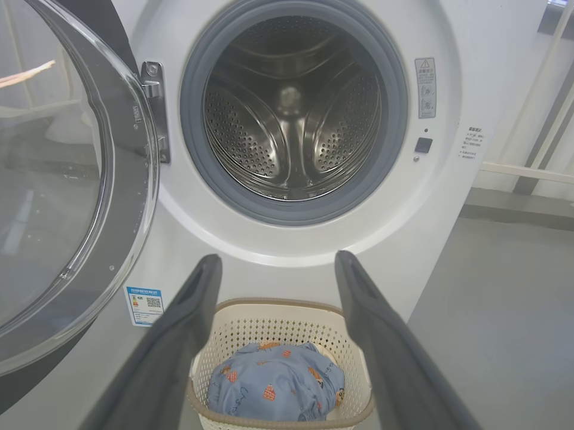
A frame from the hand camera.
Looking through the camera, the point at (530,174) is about 136.1 cm away.
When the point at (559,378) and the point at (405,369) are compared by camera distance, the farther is the point at (559,378).
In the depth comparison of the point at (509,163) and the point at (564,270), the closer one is the point at (564,270).
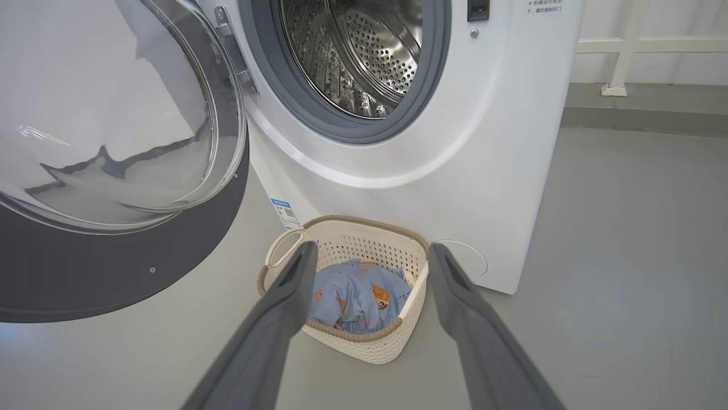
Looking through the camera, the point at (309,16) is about 50.3 cm away.
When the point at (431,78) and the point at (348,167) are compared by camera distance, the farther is the point at (348,167).
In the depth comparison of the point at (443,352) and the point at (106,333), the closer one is the point at (443,352).
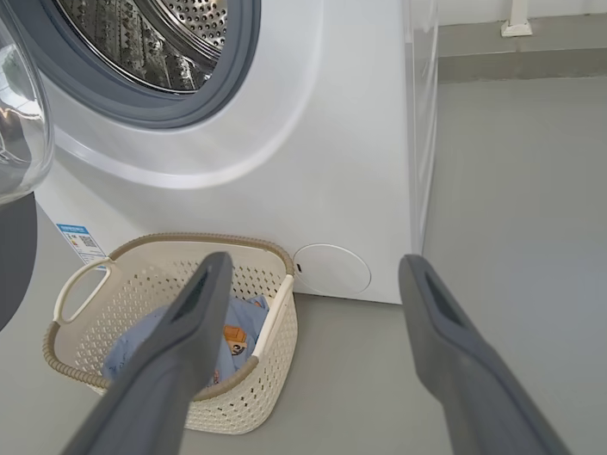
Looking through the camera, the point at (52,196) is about 63.4 cm away.
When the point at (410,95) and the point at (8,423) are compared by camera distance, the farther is the point at (8,423).
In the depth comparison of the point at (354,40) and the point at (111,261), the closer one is the point at (354,40).
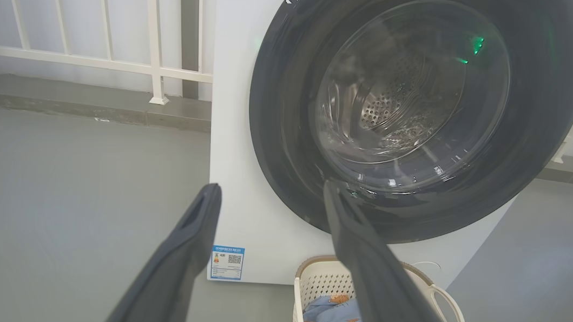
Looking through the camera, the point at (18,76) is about 107.4 cm away.
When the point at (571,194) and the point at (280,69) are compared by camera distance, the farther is the point at (571,194).
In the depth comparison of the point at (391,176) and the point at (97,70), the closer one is the point at (391,176).
